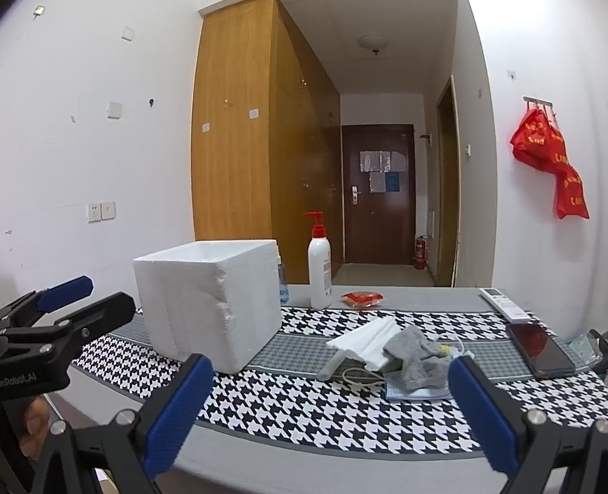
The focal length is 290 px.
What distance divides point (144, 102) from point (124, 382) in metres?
1.58

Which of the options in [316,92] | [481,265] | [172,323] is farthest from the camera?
[316,92]

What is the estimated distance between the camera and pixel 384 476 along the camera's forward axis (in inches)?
6.96

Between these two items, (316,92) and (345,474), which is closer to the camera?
(345,474)

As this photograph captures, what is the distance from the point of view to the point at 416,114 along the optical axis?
355.6cm

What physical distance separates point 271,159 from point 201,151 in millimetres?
511

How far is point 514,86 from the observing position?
3.397ft

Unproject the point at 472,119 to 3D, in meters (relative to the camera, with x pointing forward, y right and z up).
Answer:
(1.479, 1.070, 0.868)

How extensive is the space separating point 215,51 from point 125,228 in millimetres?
1356

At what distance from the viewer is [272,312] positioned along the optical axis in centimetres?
46.6

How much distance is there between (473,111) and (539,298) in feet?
4.06

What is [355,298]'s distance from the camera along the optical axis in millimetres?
580

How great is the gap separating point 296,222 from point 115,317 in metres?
2.04

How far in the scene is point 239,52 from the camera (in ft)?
5.10

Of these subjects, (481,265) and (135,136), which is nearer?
(135,136)

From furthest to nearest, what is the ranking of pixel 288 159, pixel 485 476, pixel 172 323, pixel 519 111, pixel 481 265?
pixel 288 159 → pixel 481 265 → pixel 519 111 → pixel 172 323 → pixel 485 476

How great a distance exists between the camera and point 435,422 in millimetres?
232

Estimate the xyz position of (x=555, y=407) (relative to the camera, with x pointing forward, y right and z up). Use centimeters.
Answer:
(19.0, 29.3, -18.2)

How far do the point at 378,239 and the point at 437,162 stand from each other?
1.55 meters

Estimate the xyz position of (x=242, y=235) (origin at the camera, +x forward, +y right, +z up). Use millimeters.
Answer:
(1766, -390, 76)

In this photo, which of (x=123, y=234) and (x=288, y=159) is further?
(x=288, y=159)

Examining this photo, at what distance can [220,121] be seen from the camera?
66.02 inches

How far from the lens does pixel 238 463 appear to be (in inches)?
7.99
